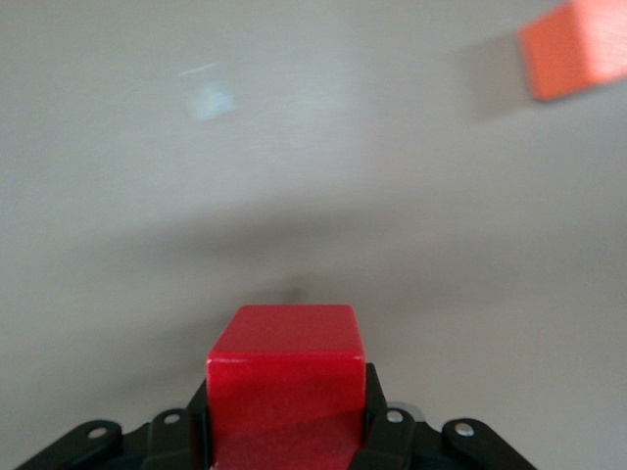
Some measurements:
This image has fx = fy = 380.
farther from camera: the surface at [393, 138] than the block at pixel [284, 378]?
yep
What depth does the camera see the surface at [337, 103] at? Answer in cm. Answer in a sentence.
I'd estimate 24.0cm.
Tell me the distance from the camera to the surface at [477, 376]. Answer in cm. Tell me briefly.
28.3cm from the camera.
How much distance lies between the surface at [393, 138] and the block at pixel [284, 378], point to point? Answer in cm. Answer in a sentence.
It comes to 18.3cm.
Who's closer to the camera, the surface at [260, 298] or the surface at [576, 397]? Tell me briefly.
Going with the surface at [260, 298].
